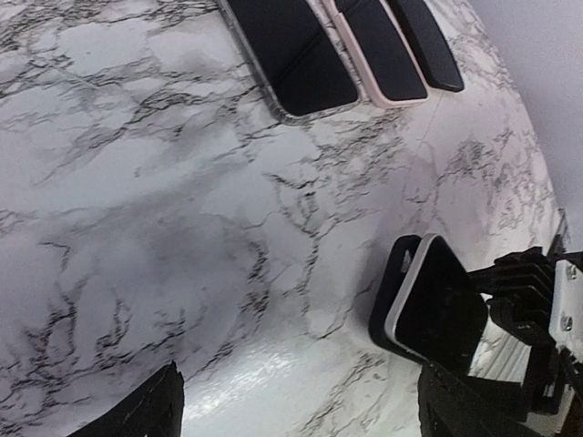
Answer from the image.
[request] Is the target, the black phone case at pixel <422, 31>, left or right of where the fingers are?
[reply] Right
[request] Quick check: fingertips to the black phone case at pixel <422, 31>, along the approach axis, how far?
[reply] Roughly 27.8 cm
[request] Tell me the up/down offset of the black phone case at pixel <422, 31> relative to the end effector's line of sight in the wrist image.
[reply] Up by 16.7 cm
